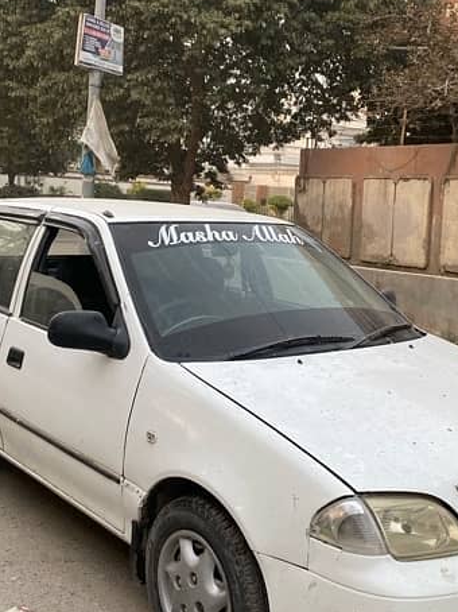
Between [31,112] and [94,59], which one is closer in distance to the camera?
[94,59]

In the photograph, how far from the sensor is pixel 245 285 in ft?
11.9

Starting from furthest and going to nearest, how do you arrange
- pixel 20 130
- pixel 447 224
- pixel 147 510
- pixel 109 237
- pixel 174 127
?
pixel 20 130 > pixel 174 127 > pixel 447 224 > pixel 109 237 > pixel 147 510

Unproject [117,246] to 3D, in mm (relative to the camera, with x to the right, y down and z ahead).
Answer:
(-482, -263, 3571)

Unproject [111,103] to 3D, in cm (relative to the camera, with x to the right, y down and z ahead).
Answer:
(-182, -314, 1260)

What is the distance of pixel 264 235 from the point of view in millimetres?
4003

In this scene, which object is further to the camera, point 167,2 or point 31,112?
point 31,112

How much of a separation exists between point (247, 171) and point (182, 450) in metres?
56.4

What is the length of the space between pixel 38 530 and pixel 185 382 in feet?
5.53

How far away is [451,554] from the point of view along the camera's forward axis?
2.38 m

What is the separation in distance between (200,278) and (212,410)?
92cm

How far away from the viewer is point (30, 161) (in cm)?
2329

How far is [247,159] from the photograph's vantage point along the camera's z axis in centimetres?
1535

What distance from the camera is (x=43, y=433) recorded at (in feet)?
12.0

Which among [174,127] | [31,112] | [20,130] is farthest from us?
[20,130]

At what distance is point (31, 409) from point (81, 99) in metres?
9.68

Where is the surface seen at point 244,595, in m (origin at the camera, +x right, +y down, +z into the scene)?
(0.05, 0.91, 2.60)

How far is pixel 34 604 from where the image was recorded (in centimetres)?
341

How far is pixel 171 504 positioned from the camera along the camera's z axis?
2902 mm

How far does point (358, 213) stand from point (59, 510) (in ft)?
24.5

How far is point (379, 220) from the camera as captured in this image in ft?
35.0

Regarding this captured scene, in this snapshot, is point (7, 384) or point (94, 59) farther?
point (94, 59)

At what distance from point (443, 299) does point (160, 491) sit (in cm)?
715
